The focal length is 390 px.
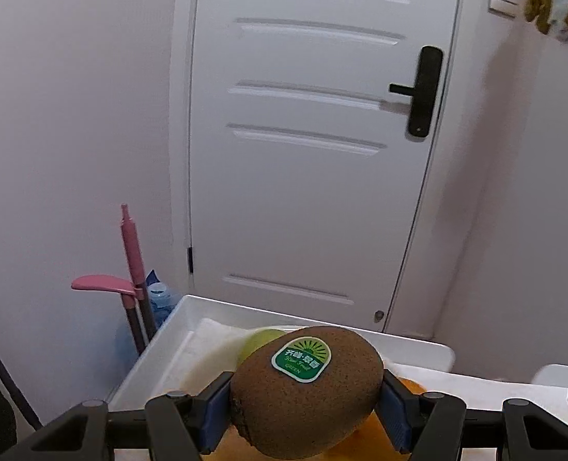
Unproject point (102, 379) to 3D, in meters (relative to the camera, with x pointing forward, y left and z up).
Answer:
(0.984, 0.544, -0.416)

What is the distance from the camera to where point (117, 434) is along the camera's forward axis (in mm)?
84

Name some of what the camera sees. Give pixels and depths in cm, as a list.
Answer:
- pink mop handle (131, 249): 47.2 cm
- white door (312, 130): 113.5 cm
- brown kiwi (307, 393): 11.3 cm

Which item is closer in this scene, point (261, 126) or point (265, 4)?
point (265, 4)

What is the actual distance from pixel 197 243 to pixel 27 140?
82.7 cm

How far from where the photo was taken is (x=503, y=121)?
0.97m

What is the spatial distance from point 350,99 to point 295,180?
1.015ft

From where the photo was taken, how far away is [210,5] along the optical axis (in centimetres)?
102.3

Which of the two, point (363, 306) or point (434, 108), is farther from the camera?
point (363, 306)

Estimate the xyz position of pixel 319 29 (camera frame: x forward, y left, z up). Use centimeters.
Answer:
(100.1, -9.2, 58.6)

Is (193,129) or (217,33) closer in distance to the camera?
(217,33)

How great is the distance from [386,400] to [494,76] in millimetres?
1117

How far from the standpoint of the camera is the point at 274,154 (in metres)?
1.19

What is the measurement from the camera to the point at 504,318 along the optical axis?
0.78 meters

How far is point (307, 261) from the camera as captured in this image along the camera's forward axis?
1.33m

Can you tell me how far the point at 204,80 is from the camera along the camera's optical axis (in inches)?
44.55

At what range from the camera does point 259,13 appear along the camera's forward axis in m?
1.01

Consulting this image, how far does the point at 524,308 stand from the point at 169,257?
115.9 centimetres
